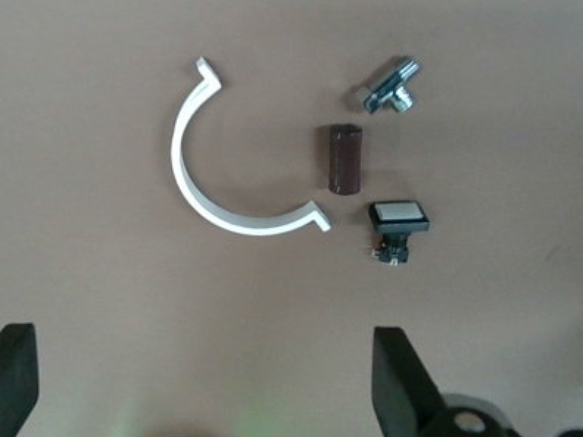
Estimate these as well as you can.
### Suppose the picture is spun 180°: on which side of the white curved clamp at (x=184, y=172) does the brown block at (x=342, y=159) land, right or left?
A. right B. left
B. left

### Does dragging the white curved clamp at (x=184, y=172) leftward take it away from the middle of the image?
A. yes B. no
A. yes

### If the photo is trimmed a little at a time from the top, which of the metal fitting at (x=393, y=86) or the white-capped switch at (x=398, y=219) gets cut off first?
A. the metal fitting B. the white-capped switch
A. the metal fitting

